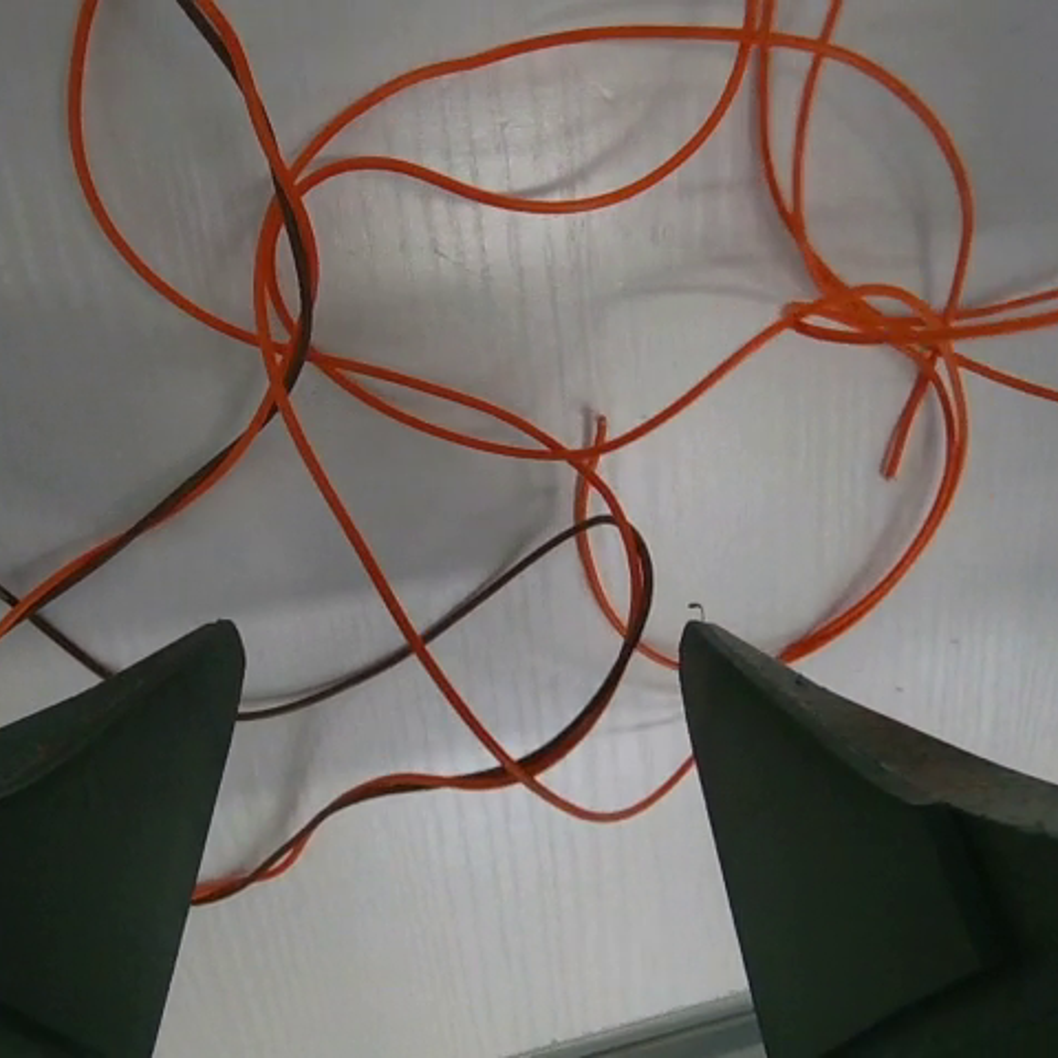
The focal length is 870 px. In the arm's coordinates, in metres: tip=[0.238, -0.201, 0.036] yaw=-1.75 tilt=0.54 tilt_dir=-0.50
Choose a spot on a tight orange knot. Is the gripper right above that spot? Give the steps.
Tight orange knot: pixel (880, 314)
Going straight down, the gripper lands at: (432, 578)
Offset right in the picture ≈ 0.092 m
Offset up in the picture ≈ 0.050 m
Picture right, in the arm's axes = (cos(yaw), sin(yaw)) = (cos(-1.75), sin(-1.75)) = (-0.178, -0.984)
Picture up, in the arm's axes = (-sin(yaw), cos(yaw)) = (0.984, -0.178)
Move = offset right × picture right + offset up × picture up = 0.092 × (-0.178, -0.984) + 0.050 × (0.984, -0.178) = (0.033, -0.099) m
Goal = tip + move = (0.238, -0.201) + (0.033, -0.099) = (0.271, -0.300) m
Distance to move = √(0.033² + (-0.099)²) = 0.104 m
Lined up (within 0.02 m)? 0.104 ≥ 0.02, so no
